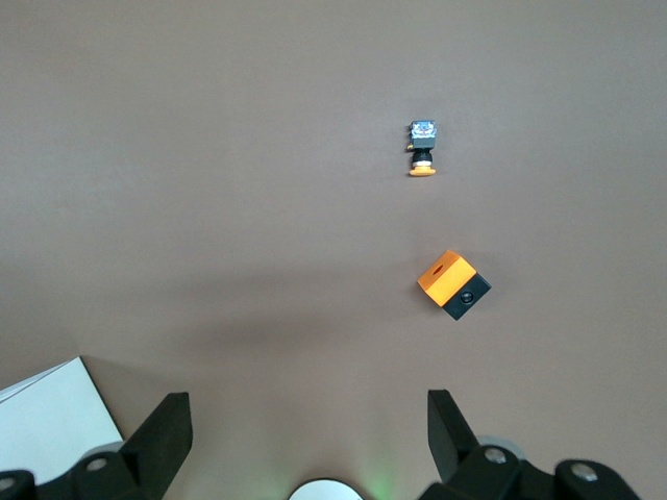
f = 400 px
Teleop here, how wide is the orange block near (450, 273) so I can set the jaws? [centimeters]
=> Somewhere near 7.0 cm.
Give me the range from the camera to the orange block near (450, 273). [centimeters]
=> 56.8 cm.
